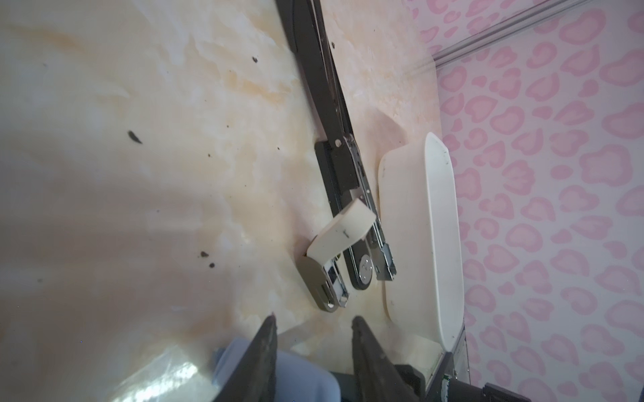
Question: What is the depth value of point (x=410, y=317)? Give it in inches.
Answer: It's 10.2in away.

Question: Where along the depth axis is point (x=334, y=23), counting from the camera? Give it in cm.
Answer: Its depth is about 25.7cm.

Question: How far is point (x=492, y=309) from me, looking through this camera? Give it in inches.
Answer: Point (x=492, y=309) sits about 25.0in away.

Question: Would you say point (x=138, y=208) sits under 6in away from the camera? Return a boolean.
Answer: True

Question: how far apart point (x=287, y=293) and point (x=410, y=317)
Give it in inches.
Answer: Roughly 6.7in.

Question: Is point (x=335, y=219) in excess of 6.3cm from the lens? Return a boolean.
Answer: True

